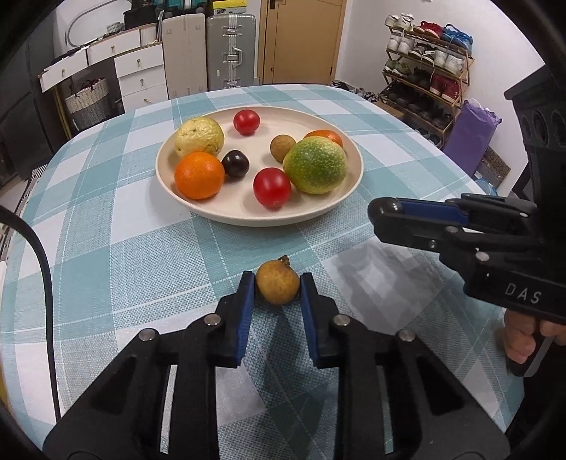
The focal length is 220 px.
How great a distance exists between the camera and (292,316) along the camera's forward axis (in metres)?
0.141

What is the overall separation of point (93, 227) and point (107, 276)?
72mm

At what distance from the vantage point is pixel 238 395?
10.2 centimetres

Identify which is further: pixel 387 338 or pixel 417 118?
pixel 417 118

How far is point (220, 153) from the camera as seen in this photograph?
25.2 centimetres

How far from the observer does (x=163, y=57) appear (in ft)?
3.792

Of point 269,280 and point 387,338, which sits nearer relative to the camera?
point 387,338

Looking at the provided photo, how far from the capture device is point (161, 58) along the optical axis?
1152 millimetres

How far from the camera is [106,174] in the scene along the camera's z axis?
0.230 metres

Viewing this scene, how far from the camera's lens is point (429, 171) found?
27.9 centimetres

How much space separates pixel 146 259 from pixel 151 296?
3.5cm

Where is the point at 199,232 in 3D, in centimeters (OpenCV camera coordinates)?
(-6.9, 0.9, 18.3)

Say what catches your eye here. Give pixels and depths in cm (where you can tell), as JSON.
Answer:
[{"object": "cable", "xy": [48, 289]}, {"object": "small brown longan", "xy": [276, 287], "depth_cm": 12.9}, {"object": "shoe rack", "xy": [424, 70], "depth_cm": 120.1}, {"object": "cream plate", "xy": [225, 213]}]

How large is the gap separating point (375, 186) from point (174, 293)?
237mm

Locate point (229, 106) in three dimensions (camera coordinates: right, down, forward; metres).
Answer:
(-0.093, -0.225, 0.377)

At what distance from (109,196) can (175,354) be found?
23.1 centimetres

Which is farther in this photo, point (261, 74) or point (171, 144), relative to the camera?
point (261, 74)

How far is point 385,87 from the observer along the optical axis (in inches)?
71.07
